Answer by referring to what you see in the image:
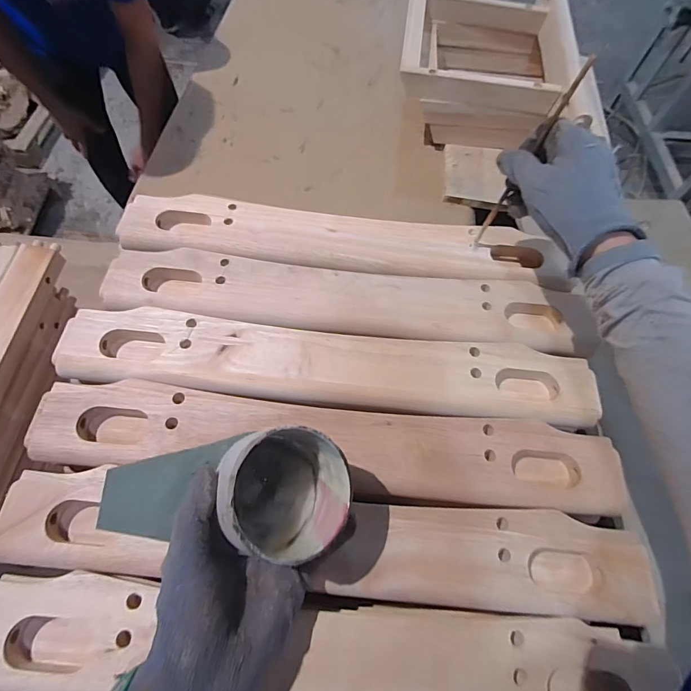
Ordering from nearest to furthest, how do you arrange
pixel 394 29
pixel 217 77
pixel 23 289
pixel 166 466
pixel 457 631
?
pixel 166 466
pixel 457 631
pixel 23 289
pixel 217 77
pixel 394 29

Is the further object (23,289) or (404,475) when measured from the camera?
(23,289)

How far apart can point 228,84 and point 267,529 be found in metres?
0.979

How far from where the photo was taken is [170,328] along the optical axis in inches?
14.82

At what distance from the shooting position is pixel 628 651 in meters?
0.287

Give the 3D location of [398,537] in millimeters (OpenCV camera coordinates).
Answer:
(41, 148, 311)

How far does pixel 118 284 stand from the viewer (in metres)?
0.403

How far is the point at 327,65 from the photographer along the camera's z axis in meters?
0.966

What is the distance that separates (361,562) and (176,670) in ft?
0.446

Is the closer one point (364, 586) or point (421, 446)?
point (364, 586)

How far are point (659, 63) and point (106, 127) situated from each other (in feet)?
7.788

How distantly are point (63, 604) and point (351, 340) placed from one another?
0.966 feet

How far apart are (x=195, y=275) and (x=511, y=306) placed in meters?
0.324

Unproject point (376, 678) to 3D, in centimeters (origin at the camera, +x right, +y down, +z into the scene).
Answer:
(2.1, 22.5, 27.3)

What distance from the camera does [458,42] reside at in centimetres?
92.1

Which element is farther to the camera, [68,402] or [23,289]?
[23,289]

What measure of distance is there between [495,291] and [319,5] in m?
1.087

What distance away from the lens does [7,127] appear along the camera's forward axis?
5.811 ft

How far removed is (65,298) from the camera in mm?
494

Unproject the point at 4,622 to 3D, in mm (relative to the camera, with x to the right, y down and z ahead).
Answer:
(-232, 188, 274)

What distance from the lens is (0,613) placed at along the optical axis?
0.276 m

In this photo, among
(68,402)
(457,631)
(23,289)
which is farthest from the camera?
(23,289)

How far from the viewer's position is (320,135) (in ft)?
2.802
